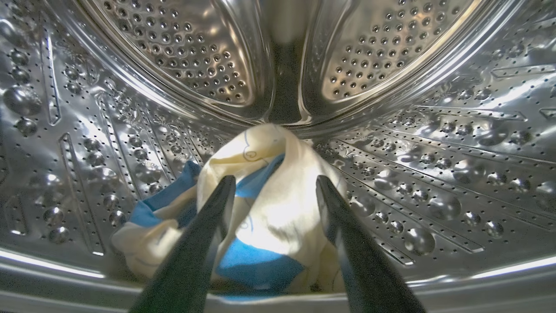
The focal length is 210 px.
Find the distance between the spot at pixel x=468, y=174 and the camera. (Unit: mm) about 170 mm
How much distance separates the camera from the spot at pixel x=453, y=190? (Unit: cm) about 17 cm
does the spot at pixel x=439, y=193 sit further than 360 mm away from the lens no
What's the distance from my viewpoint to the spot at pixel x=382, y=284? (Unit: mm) about 57 mm
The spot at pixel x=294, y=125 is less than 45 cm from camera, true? yes
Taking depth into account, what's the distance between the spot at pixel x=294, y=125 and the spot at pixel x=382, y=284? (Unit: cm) about 25 cm
